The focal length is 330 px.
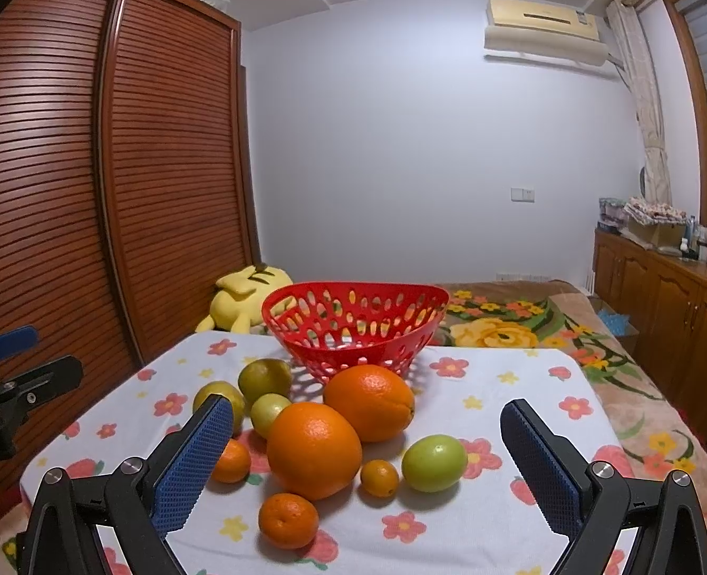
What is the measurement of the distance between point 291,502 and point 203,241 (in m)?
1.136

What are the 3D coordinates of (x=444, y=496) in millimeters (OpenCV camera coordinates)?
(77, 178, 228)

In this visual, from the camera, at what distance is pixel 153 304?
35.12 inches

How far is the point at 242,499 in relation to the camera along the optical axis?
0.774 feet

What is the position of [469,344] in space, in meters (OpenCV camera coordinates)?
(0.388, 0.189, 1.026)

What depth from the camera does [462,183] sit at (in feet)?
6.675

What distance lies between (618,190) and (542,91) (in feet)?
2.952

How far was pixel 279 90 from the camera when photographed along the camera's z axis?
210.8 cm

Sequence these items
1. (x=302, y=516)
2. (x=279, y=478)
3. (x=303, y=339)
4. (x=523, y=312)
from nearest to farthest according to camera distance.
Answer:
(x=302, y=516) → (x=279, y=478) → (x=303, y=339) → (x=523, y=312)

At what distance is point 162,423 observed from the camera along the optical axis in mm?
334

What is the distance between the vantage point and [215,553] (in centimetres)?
17.7

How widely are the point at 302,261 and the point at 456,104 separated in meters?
1.637

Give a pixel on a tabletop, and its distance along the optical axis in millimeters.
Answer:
(507, 488), 222 millimeters

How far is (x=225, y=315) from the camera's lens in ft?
3.609

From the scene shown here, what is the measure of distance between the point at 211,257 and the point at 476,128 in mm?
1807

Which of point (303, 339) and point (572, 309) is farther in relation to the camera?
point (572, 309)

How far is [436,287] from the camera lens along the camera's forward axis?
1.460ft

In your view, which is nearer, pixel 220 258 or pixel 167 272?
pixel 167 272
